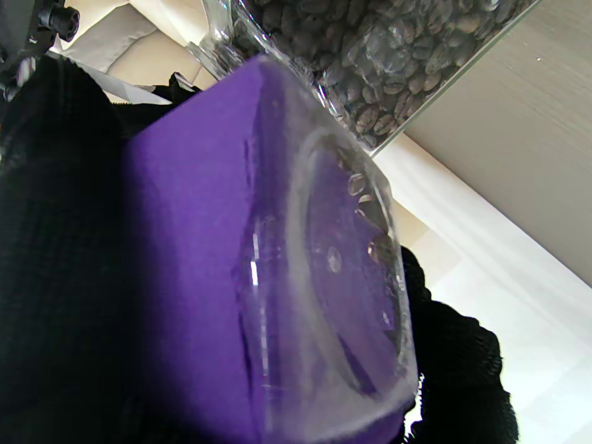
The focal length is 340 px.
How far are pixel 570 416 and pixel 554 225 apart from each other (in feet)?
0.632

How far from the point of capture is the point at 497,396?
11.5cm

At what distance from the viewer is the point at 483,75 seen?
10.36 inches

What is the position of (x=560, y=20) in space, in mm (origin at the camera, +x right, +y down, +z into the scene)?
(130, -100, 188)

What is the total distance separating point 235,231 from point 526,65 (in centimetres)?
24.4

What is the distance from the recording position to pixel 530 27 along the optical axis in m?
0.205

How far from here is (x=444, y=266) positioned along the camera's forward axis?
0.418m

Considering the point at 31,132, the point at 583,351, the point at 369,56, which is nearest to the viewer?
the point at 31,132

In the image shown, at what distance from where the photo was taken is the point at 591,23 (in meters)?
0.178

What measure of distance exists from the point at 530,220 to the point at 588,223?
0.067m

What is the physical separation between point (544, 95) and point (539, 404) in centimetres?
31.1

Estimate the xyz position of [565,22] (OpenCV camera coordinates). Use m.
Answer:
(0.131, -0.098, 0.187)

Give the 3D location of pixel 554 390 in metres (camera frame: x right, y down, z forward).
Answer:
(0.259, 0.170, 0.368)

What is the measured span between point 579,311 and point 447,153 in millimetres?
205

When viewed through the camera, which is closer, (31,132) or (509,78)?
(31,132)

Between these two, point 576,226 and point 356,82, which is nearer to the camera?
point 356,82

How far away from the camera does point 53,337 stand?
0.150 feet

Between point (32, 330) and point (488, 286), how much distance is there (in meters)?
0.438

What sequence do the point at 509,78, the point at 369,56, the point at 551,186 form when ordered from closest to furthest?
the point at 369,56, the point at 509,78, the point at 551,186

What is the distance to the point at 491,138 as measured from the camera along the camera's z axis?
314 mm

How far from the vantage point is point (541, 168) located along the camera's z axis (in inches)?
11.57

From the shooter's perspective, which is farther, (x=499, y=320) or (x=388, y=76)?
(x=499, y=320)

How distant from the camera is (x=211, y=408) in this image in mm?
53
